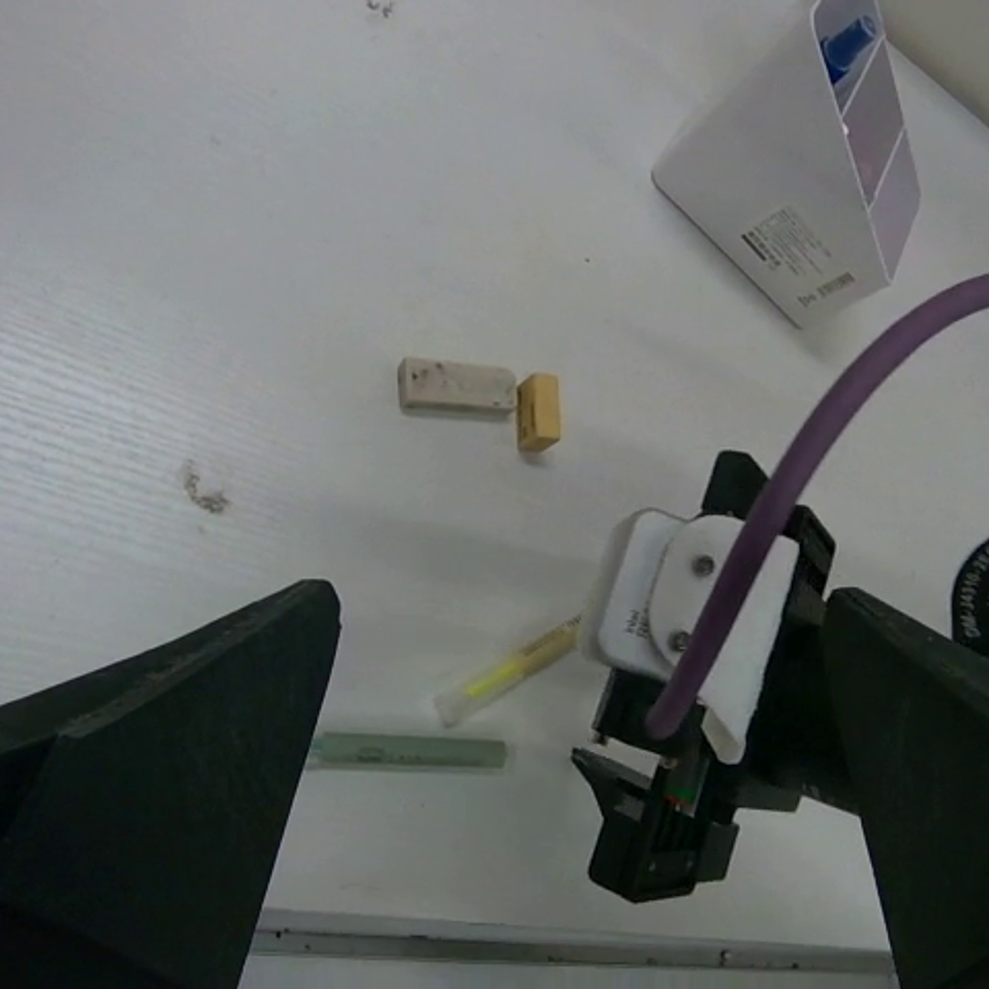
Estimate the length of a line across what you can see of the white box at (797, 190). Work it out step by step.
Physical size ≈ 13.3 cm
Endpoints: (731, 257), (895, 93)
Size in pixels = √((895 − 731)² + (257 − 93)²) = 232 px
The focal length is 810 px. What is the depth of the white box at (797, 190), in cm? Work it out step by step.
Depth = focal length × physical size ÷ size in pixels = 810 × 13.3 ÷ 232 = 46.4 cm
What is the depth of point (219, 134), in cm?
34.2
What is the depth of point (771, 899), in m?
0.400
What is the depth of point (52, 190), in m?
0.301
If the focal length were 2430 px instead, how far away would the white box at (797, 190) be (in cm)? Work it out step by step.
Depth = focal length × physical size ÷ size in pixels = 2430 × 13.3 ÷ 232 = 139.3 cm
